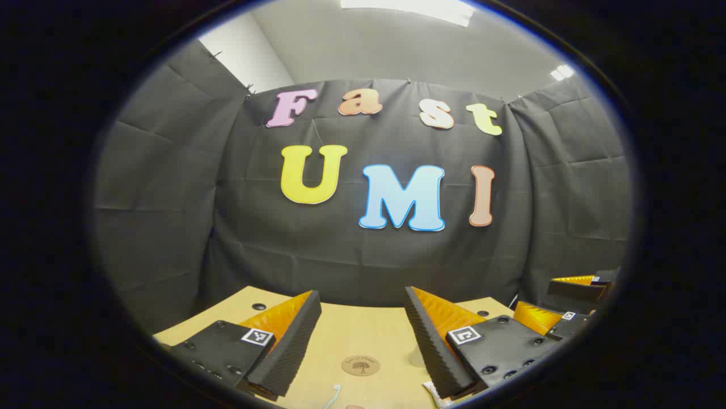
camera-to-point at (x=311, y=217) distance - 85.3 cm
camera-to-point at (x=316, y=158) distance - 89.6 cm
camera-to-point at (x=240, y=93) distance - 90.6 cm
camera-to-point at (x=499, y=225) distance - 80.5 cm
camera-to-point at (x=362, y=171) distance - 86.9 cm
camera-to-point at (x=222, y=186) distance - 88.0 cm
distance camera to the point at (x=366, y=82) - 92.8 cm
